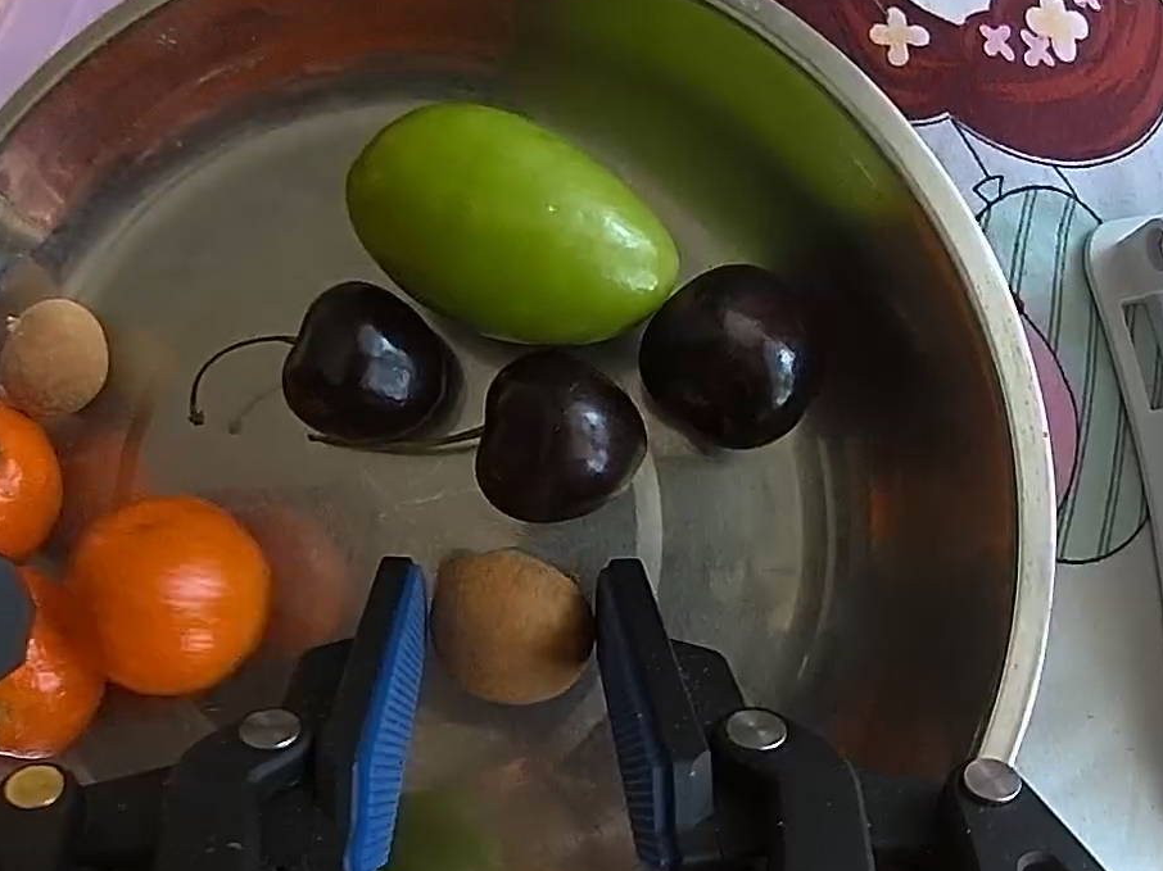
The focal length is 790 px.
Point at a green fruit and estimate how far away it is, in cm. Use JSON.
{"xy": [498, 225], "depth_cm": 11.7}
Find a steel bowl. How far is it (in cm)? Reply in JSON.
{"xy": [869, 566], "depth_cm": 12.1}
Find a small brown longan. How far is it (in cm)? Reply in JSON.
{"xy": [55, 352], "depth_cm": 14.2}
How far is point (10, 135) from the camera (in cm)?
14.1
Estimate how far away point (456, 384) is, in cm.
14.5
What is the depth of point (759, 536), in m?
0.13
